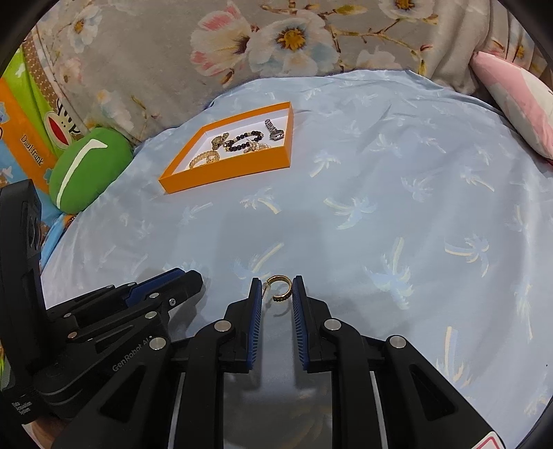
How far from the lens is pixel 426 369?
0.159 ft

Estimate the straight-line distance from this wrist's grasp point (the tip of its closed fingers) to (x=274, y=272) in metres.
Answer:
0.037

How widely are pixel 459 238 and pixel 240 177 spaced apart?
0.861 ft

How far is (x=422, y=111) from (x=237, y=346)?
0.467m

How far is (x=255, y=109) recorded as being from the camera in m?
0.387

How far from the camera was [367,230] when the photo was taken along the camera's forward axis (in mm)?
166

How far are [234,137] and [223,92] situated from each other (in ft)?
0.750

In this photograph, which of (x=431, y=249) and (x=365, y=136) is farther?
(x=365, y=136)

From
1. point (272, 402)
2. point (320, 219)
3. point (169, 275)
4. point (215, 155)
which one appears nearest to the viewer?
point (272, 402)

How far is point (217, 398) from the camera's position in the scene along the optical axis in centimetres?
4.6

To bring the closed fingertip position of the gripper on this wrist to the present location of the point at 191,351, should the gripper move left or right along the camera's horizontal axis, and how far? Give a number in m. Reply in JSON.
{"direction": "left", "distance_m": 0.031}

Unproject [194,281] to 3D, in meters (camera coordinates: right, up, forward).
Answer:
(-0.064, -0.038, 0.152)

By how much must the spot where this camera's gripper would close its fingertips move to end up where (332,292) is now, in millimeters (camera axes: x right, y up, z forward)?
(37, -5, 12)

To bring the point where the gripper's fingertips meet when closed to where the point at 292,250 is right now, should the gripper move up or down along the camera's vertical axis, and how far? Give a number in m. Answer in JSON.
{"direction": "up", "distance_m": 0.022}

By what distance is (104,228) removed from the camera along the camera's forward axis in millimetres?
319

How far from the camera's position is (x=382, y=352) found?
0.066 metres

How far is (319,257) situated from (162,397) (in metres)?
0.140

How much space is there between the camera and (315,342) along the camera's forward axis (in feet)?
0.239

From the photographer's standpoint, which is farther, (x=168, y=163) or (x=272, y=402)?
(x=168, y=163)

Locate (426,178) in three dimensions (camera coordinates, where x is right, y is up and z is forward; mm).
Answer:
(162, 59, 188)

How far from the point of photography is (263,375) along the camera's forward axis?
114mm

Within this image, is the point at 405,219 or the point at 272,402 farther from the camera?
the point at 405,219

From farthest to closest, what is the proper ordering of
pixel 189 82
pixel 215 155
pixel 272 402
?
pixel 189 82, pixel 215 155, pixel 272 402

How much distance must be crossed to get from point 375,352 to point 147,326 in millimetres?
98

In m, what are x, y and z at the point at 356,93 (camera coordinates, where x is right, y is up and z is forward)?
(0.157, 0.278, 0.341)

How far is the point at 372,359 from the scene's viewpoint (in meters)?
0.064

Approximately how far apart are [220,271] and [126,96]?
65.7 cm
